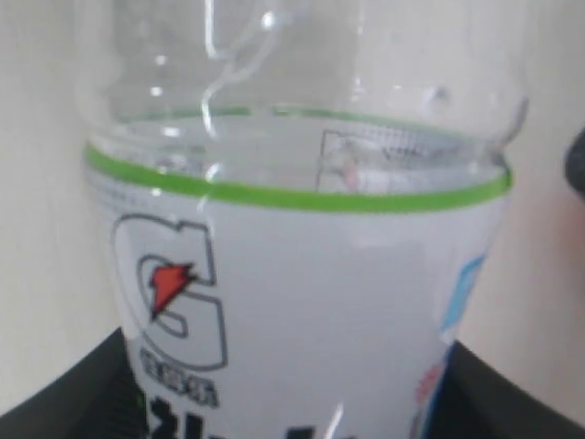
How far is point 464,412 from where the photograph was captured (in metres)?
0.083

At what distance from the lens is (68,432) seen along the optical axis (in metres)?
0.070

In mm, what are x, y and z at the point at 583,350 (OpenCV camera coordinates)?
(111, 50, 203)

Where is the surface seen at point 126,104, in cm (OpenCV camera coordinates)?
(-4.5, -3.1, 13.6)

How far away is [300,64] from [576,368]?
162mm

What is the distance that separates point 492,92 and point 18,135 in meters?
0.137

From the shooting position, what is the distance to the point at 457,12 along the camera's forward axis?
14.4 centimetres

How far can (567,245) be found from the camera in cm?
18.3

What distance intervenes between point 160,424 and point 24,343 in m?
0.110

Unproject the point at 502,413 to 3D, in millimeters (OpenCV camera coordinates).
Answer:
(31, 28, 78)

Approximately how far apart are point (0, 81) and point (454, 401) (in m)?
0.132

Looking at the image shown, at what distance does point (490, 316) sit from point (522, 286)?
0.050 ft

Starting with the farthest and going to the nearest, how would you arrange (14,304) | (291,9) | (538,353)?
(538,353) > (14,304) > (291,9)

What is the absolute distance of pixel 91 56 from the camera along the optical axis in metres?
0.133

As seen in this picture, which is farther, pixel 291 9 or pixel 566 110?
pixel 566 110

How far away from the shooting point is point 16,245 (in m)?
0.151

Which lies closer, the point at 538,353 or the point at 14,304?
the point at 14,304

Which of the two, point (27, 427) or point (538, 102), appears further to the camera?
point (538, 102)

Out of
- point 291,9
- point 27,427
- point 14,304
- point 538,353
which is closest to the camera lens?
point 27,427

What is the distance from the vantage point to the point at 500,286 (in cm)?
18.6

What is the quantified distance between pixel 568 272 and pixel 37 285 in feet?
0.589

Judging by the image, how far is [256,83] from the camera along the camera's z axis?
13.8 cm

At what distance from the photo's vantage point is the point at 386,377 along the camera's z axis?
0.075 meters
